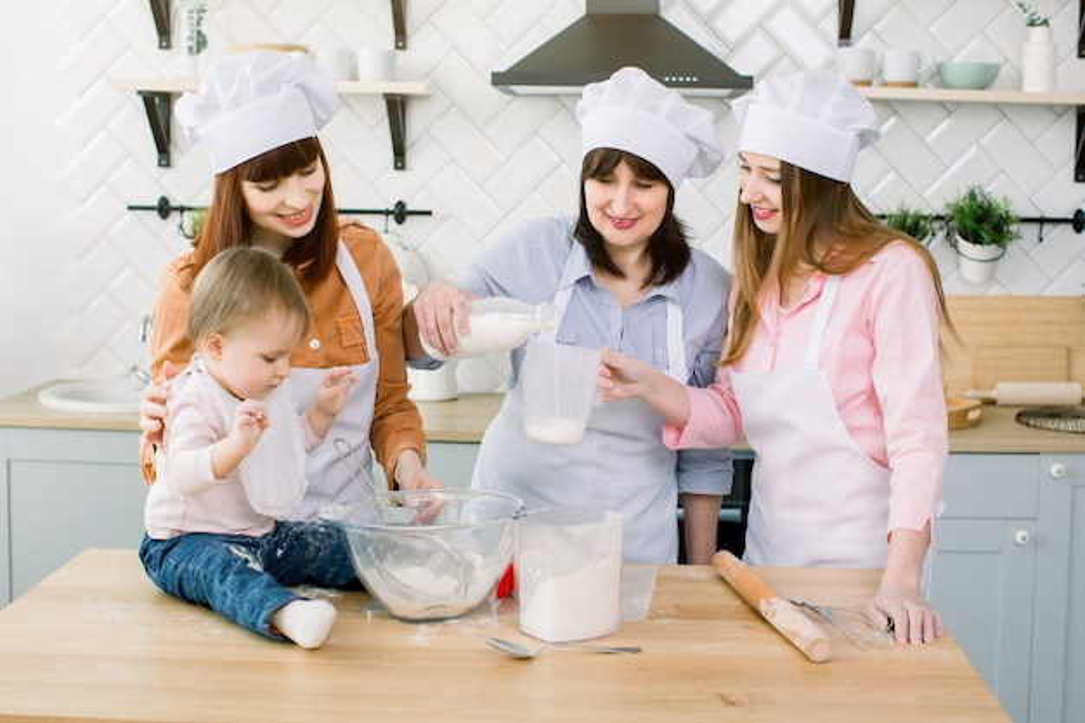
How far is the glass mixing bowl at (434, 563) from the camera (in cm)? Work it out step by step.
Edge pixels: (319, 516), (523, 509)
Actual size across the line of sight ≈ 25.3 cm
Apparent size = √((523 − 319)² + (516 − 509)²) = 204 px
Focal length ≈ 1330 px
Depth = focal length × actual size ÷ apparent size = 1330 × 25.3 ÷ 204 = 164.9 cm
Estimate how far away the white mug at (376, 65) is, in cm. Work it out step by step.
Edge pixels: (356, 65), (395, 65)
Actual size across the line of sight ≈ 10.3 cm
Apparent size = 395 − 356 = 39 px
Depth = focal length × actual size ÷ apparent size = 1330 × 10.3 ÷ 39 = 351.3 cm
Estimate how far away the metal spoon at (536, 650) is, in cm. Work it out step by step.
Edge pixels: (484, 641), (642, 652)
Actual size across the line of sight ≈ 18.7 cm
Apparent size = √((642 − 484)² + (652 − 641)²) = 158 px
Depth = focal length × actual size ÷ apparent size = 1330 × 18.7 ÷ 158 = 157.4 cm
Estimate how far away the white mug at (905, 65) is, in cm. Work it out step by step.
Edge pixels: (881, 68), (921, 68)
Actual size across the line of sight ≈ 10.4 cm
Apparent size = 921 − 881 = 40 px
Depth = focal length × actual size ÷ apparent size = 1330 × 10.4 ÷ 40 = 345.8 cm
